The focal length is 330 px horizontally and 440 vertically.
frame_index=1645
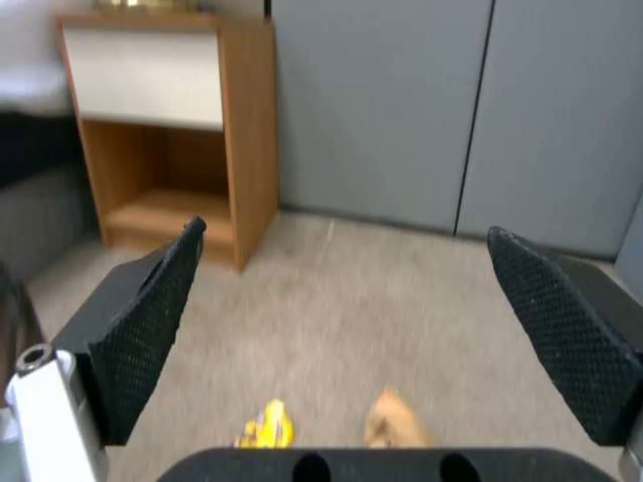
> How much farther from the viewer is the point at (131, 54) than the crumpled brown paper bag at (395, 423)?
About 21.2 centimetres.
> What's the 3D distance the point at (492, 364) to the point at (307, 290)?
About 38.9 centimetres.
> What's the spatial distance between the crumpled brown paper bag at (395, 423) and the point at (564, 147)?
About 73.6 centimetres.
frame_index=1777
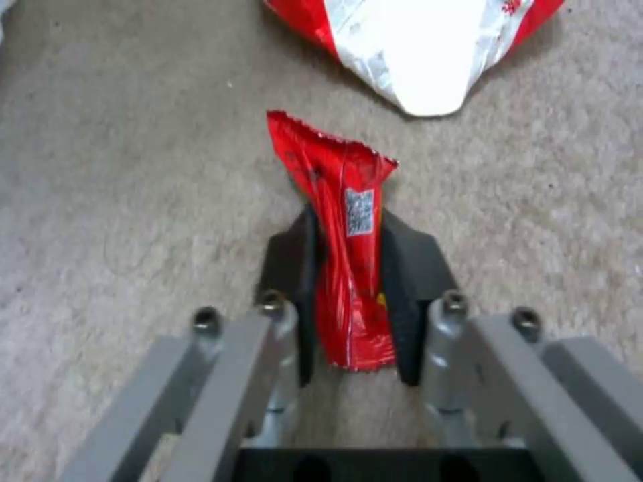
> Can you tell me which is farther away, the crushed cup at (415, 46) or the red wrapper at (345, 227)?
The crushed cup.
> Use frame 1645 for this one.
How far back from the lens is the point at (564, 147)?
About 82.4 centimetres.
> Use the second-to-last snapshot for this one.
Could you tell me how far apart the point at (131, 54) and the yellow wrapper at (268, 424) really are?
About 61.1 centimetres.
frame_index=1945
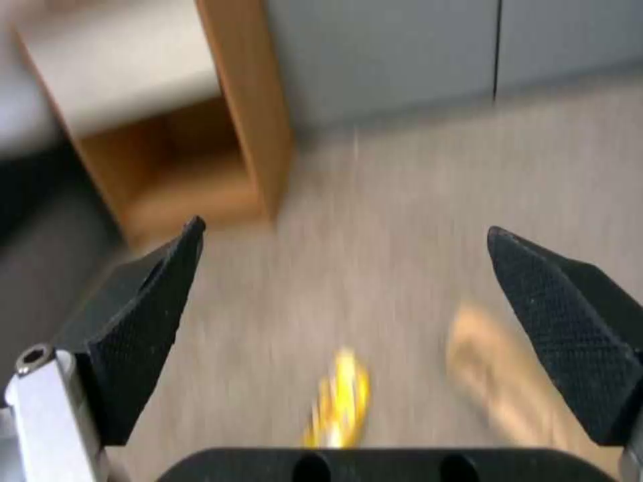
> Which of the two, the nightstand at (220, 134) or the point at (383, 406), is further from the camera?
The nightstand at (220, 134).
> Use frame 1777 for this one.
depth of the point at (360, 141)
About 15.2 centimetres.
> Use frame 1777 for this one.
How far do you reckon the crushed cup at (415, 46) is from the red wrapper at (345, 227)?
About 8.0 centimetres.
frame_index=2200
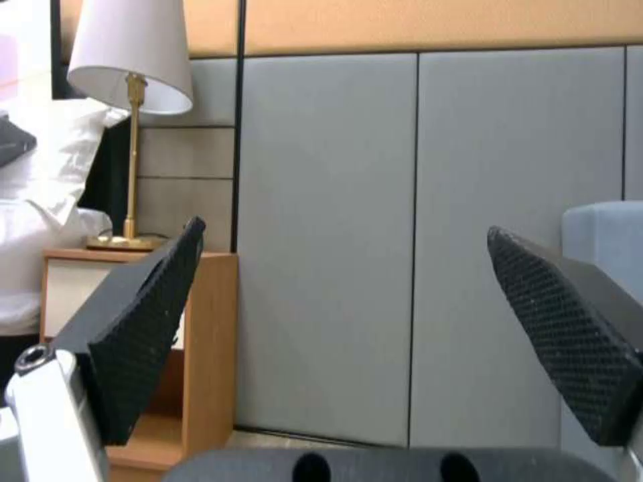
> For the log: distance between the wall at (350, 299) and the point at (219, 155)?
About 54.7 centimetres.
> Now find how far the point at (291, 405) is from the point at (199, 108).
About 78.2 centimetres.
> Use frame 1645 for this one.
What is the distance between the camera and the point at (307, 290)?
About 75.0 centimetres.
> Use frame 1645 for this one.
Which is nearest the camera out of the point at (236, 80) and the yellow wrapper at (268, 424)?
The yellow wrapper at (268, 424).
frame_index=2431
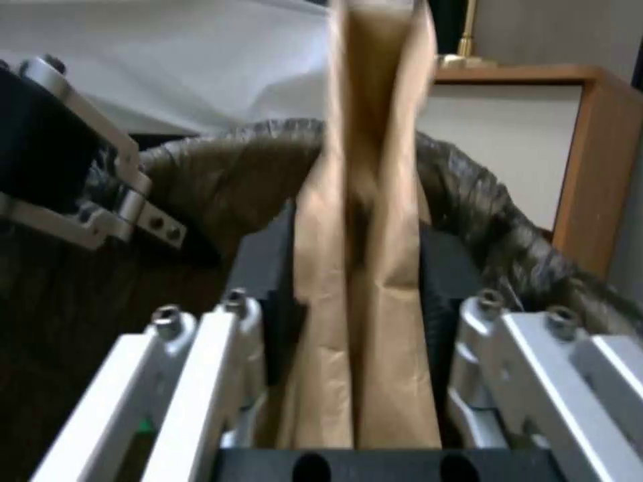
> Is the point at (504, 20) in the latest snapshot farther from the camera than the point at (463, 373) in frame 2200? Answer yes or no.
No.
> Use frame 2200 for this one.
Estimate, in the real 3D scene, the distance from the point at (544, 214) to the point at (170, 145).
About 116.1 centimetres.
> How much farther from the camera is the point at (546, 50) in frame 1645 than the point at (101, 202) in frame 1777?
62.3 centimetres.
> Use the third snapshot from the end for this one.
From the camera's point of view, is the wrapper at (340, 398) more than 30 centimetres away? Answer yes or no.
Yes.
